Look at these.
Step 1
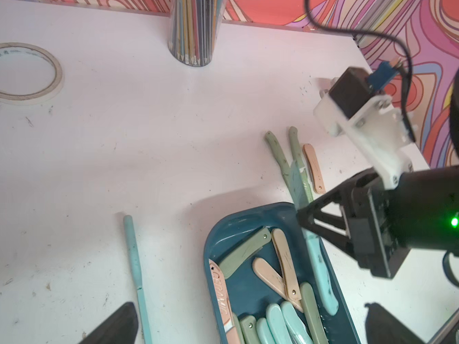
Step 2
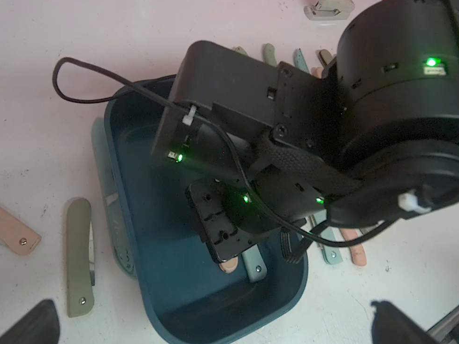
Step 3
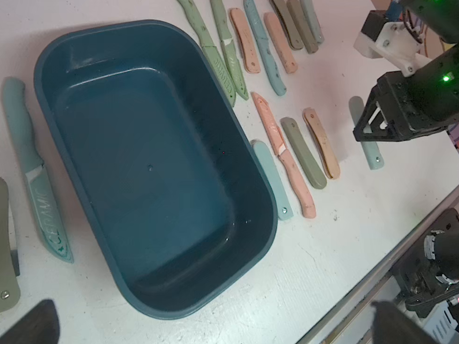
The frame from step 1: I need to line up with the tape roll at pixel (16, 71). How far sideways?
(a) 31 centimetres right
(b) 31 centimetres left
(b)
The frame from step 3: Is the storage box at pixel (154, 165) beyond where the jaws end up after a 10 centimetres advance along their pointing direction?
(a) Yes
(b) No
(a)
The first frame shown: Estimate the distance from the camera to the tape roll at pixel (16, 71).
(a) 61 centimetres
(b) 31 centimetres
(b)
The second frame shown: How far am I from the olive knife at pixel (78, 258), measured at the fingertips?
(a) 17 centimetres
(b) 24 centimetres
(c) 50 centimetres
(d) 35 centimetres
(b)
